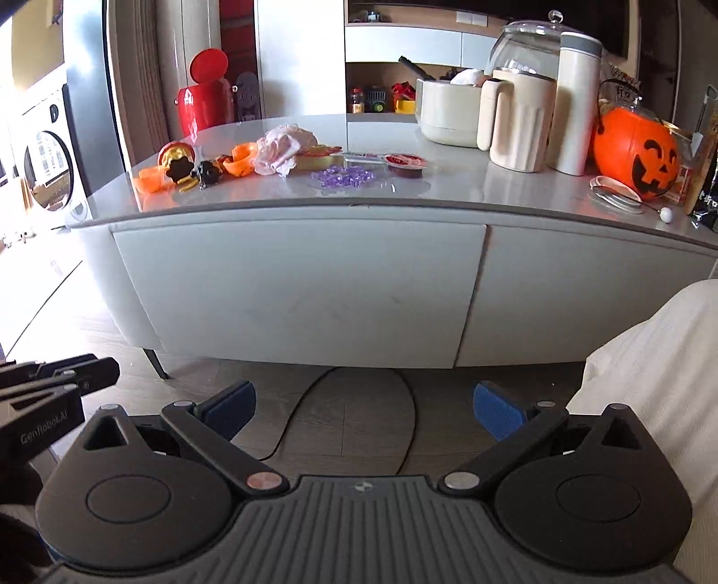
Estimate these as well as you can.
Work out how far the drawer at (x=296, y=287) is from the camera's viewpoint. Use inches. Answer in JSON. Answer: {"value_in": 14.7}
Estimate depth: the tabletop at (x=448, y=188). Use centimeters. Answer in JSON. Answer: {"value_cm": 31.6}
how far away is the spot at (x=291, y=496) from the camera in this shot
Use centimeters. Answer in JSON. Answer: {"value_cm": 5.3}
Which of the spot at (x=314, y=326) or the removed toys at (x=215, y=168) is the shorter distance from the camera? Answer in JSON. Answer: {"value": "removed toys at (x=215, y=168)"}
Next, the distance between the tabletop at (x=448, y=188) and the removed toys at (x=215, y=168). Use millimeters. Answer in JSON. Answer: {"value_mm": 264}
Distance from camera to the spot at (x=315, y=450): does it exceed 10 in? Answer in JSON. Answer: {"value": true}
